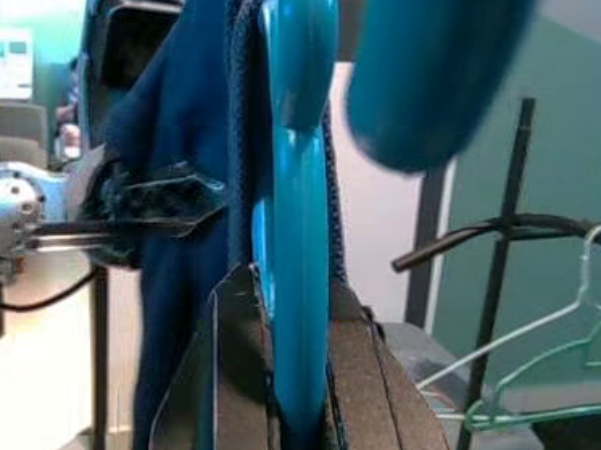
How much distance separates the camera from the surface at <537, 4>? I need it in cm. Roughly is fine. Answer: About 6 centimetres.
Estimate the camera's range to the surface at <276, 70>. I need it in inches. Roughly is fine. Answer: About 3 inches.
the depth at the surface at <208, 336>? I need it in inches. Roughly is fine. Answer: About 3 inches.
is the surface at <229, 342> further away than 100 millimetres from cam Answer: No.
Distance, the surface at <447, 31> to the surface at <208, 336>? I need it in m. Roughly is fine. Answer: About 0.04 metres.
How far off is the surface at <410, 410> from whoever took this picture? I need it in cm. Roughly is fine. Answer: About 8 centimetres.
